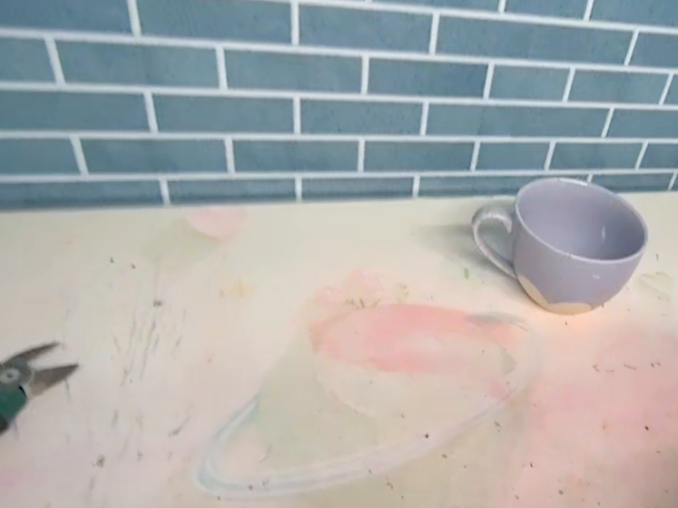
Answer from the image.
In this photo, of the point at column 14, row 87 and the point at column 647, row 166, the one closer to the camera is the point at column 14, row 87.
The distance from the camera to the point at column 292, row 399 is 43.9 centimeters.
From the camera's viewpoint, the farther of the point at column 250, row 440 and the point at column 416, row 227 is the point at column 416, row 227.
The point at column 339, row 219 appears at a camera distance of 60.3 centimeters.
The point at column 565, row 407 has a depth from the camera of 42.5 centimeters.
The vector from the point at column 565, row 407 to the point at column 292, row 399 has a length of 19.5 centimeters.
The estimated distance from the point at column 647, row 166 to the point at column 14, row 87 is 65.0 centimeters.
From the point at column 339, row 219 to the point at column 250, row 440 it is 24.1 centimeters.
